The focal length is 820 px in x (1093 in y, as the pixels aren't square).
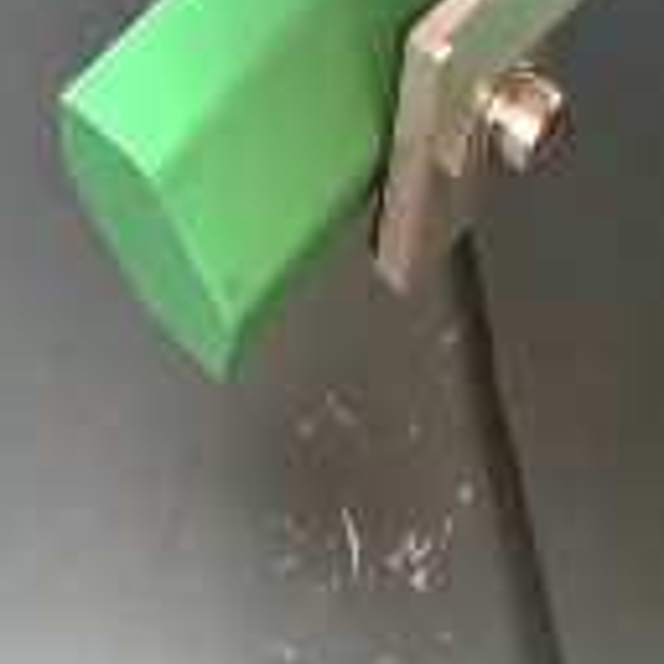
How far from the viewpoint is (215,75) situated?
0.11 meters

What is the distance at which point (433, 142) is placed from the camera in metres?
0.12

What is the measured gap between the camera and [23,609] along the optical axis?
18.2cm

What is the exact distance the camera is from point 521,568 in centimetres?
19.4

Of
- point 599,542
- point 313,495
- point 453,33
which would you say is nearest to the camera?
point 453,33

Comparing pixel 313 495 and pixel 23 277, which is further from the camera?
pixel 23 277

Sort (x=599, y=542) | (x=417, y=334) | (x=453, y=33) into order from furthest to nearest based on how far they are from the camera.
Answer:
(x=417, y=334) > (x=599, y=542) > (x=453, y=33)

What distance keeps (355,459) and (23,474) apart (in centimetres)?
8.2

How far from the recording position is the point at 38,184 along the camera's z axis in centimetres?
23.6

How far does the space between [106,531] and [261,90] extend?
10.8 cm

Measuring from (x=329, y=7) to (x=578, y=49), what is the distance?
11.8cm

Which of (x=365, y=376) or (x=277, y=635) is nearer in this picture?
(x=277, y=635)

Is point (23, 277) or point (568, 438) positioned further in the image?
point (23, 277)

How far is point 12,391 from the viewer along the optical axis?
0.676 ft

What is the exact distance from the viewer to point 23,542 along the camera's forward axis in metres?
0.19

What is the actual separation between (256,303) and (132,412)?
0.10m

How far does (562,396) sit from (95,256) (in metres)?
0.13

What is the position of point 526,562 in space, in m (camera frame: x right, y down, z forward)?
(0.045, 0.041, 0.195)

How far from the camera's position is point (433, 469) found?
204 millimetres

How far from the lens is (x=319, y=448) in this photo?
0.20 metres

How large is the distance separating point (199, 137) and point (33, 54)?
6.93 inches

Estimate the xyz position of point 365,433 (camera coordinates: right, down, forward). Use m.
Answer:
(0.008, 0.019, 0.207)

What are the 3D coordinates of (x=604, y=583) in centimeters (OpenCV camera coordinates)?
(5.6, 3.9, 17.3)
